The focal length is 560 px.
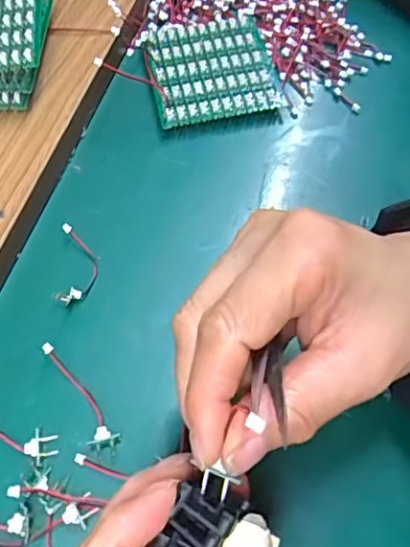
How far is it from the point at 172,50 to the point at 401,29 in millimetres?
161

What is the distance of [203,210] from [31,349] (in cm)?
12.9

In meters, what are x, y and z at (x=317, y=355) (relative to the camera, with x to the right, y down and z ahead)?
(0.036, 0.026, 0.194)

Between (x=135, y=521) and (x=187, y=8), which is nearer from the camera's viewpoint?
(x=135, y=521)

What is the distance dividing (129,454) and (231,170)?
17.6cm

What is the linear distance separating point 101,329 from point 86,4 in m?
0.235

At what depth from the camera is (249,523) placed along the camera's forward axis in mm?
193

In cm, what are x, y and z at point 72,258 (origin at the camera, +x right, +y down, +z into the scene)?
(-7.7, -0.9, 32.1)

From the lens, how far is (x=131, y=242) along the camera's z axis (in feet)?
1.085

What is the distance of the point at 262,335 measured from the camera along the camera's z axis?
0.182 meters

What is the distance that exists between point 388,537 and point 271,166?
0.663 ft

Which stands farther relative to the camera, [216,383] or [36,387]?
[36,387]

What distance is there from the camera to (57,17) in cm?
36.5

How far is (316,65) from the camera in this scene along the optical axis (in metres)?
0.387

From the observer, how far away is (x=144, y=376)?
298 millimetres

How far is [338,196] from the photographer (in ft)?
1.151

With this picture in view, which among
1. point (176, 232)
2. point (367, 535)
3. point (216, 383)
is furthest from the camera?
point (176, 232)

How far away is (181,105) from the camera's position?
1.180 ft

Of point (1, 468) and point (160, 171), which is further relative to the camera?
point (160, 171)

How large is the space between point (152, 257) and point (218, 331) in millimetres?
155

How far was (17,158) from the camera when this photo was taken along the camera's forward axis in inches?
12.64

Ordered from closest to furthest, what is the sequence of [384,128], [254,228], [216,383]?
[216,383] < [254,228] < [384,128]

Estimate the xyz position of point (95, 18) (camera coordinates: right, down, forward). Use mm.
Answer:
(-76, -178, 367)
